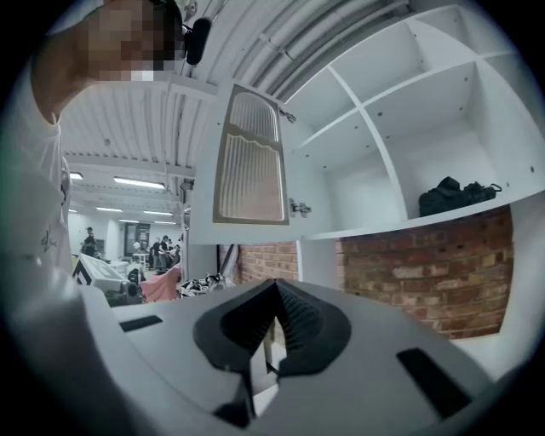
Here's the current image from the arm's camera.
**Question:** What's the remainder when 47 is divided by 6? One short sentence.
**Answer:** The remainder is 5.

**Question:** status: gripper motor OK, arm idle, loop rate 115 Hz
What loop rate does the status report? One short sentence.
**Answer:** The reported loop rate is 115 Hz.

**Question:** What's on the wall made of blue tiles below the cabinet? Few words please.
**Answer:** It's red-brown brick, not blue tiles

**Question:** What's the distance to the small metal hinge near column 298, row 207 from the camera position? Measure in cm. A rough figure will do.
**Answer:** 41

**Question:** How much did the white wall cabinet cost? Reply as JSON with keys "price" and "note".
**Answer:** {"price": null, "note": "can't tell the price from a photo"}

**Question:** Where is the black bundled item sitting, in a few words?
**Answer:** On the white cabinet's lower shelf

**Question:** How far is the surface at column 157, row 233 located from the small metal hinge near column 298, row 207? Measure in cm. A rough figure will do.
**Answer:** 463

